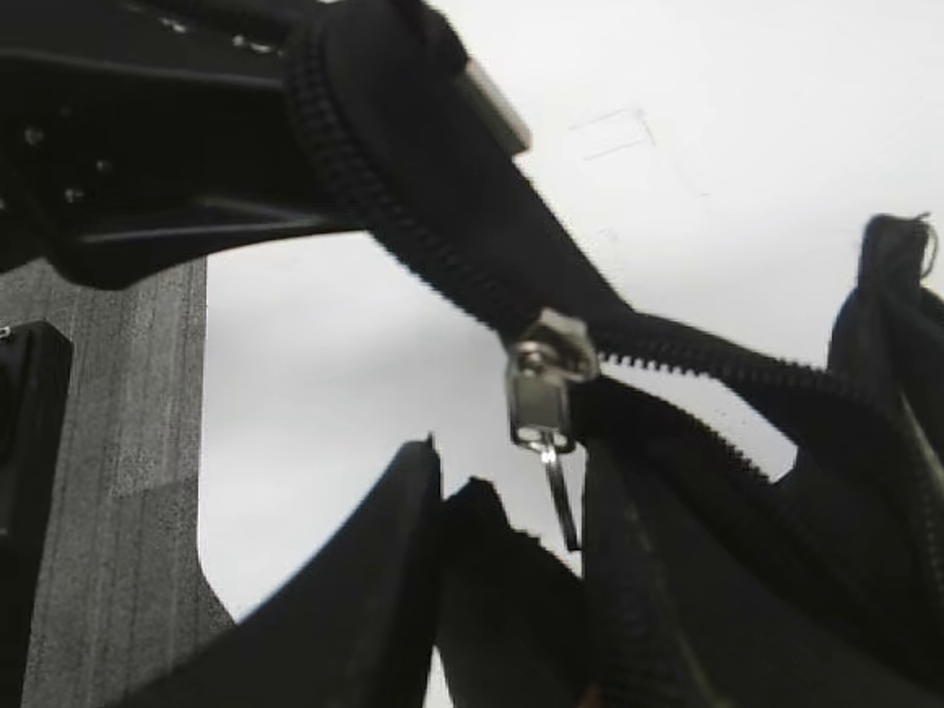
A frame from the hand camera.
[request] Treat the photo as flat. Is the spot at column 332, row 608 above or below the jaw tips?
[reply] In the photo, the spot at column 332, row 608 is below the jaw tips.
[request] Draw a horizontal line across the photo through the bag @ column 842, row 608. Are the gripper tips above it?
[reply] Yes.
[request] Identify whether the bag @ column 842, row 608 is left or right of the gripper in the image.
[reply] For the bag @ column 842, row 608, it's right.
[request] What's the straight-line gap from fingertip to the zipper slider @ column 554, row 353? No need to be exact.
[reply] The zipper slider @ column 554, row 353 is 4 centimeters away.
